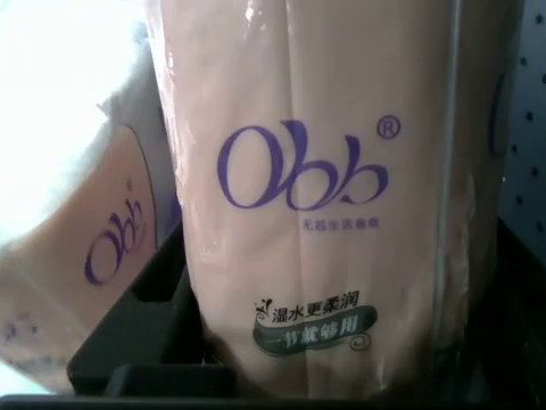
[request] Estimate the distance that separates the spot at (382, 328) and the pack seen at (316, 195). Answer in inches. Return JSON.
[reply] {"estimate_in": 1.3}
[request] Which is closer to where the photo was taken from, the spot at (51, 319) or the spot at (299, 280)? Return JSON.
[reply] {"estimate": "spot at (299, 280)"}
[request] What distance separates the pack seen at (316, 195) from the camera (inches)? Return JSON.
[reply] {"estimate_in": 2.7}
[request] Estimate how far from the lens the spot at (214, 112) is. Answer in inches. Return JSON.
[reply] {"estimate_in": 2.5}
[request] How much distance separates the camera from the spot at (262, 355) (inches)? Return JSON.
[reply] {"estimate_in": 3.1}
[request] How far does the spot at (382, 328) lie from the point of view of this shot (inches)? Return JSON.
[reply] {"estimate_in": 3.0}
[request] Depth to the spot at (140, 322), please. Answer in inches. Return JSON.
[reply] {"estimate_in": 3.2}
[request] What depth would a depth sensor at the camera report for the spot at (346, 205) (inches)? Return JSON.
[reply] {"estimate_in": 2.7}
